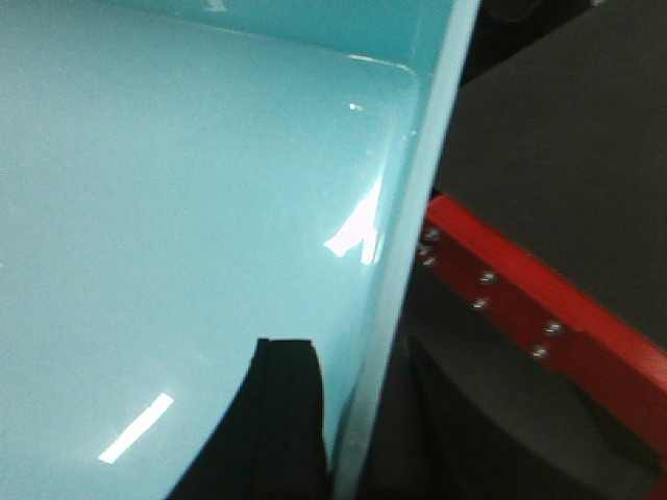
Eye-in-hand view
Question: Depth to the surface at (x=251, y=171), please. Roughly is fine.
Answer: 20 centimetres.

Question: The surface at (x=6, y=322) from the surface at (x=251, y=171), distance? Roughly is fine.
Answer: 11 centimetres.

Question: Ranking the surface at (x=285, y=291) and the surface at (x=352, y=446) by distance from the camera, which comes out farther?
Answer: The surface at (x=285, y=291).

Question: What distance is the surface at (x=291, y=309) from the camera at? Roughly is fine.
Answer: 18 centimetres.

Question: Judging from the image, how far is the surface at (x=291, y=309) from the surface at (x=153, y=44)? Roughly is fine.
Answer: 12 centimetres.

